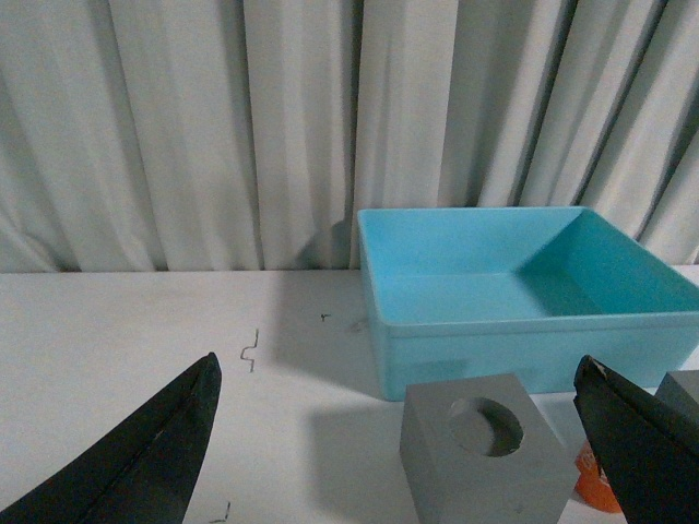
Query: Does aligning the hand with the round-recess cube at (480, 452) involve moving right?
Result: Yes
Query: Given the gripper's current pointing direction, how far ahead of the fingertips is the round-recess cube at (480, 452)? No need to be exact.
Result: 4 inches
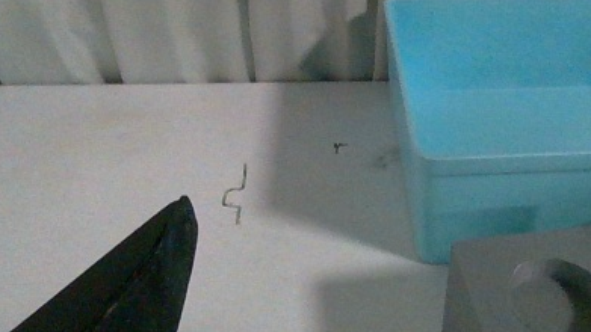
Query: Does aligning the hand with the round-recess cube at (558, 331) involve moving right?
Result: Yes
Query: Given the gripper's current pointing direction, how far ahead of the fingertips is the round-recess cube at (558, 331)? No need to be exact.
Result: 5 inches
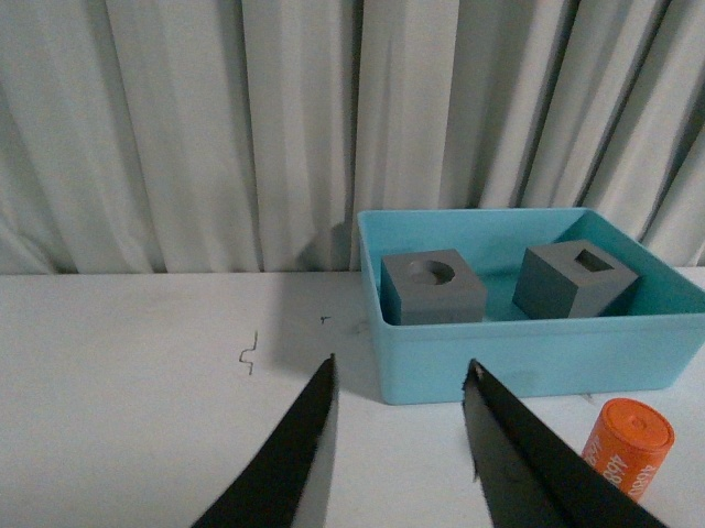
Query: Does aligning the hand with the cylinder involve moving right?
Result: Yes
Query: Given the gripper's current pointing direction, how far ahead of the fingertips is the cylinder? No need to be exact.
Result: 5 inches
